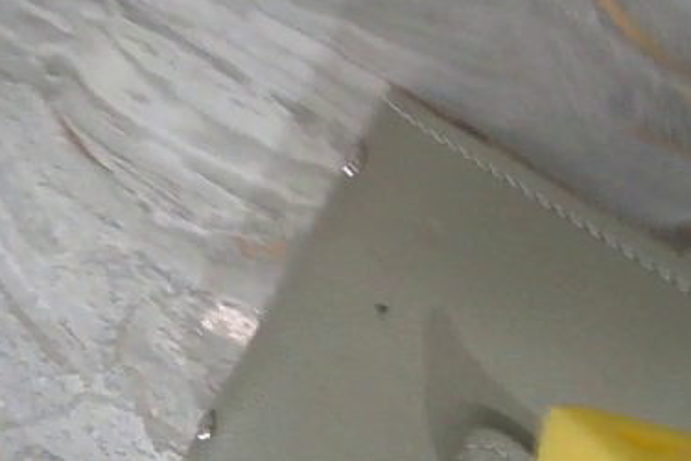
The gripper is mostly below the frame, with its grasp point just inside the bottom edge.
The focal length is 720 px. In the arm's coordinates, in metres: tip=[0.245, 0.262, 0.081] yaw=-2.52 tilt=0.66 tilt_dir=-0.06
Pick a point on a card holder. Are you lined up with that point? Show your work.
Card holder: pixel (496, 358)
Where the gripper would land if it went straight down: (401, 348)
Gap right in the image ≈ 0.017 m
Gap up in the image ≈ 0.000 m
Image right, in the arm's axes = (cos(yaw), sin(yaw)) = (cos(-2.52), sin(-2.52)) = (-0.813, -0.582)
Image up, in the arm's axes = (-sin(yaw), cos(yaw)) = (0.582, -0.813)
Move = gap right × image right + gap up × image up = 0.017 × (-0.813, -0.582) + 0.000 × (0.582, -0.813) = (-0.014, -0.010) m
Target = tip + move = (0.245, 0.262) + (-0.014, -0.010) = (0.231, 0.252) m
Length of the move = √((-0.014)² + (-0.010)²) = 0.017 m
Lined up (within 0.02 m)? 0.017 < 0.02, so yes
